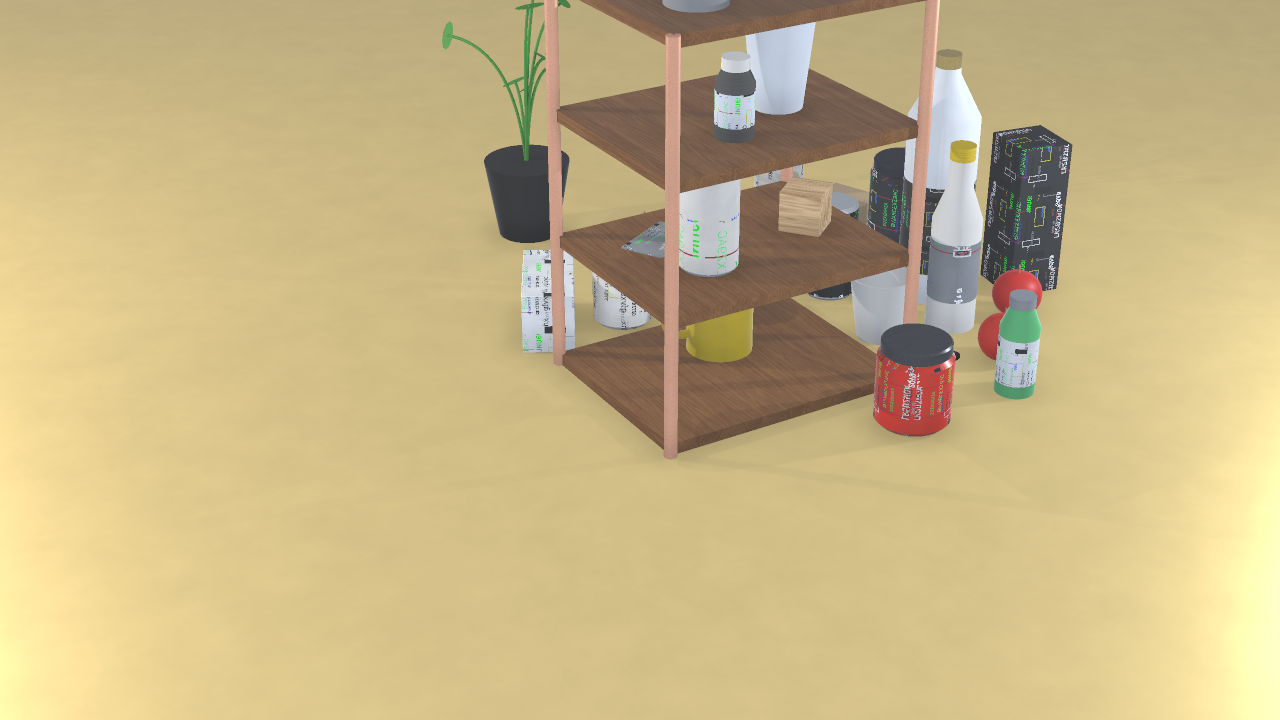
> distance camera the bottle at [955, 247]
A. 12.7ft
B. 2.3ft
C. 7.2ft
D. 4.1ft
C
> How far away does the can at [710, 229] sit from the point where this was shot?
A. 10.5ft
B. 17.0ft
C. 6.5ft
C
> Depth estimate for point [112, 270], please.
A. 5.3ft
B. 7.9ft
B
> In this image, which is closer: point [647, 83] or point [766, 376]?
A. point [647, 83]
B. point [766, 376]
B
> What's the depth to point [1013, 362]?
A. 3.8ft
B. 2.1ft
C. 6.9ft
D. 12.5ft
C
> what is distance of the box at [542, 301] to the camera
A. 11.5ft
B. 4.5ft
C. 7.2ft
C
